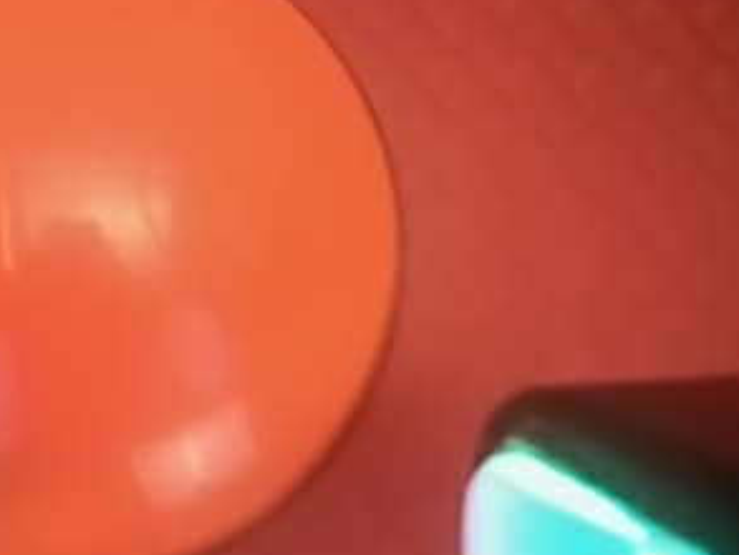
Operator: Which one is farther, camera-wise: the point at x=649, y=41 or the orange button @ x=61, y=233?
Robot: the point at x=649, y=41
Operator: Give an estimate of the distance between the point at x=218, y=129 and the point at x=208, y=288. (Unit: m)
Robot: about 0.017 m
Operator: What's the distance from my viewpoint to the point at x=218, y=129, in m?
Robot: about 0.086 m
Operator: Compared to the point at x=3, y=455, how much farther from the lens is the point at x=447, y=303, in m?
Robot: about 0.051 m
Operator: Check: the point at x=208, y=288 nearer than 0.2 m to camera? Write 1 for yes and 0 for no.
Robot: 1
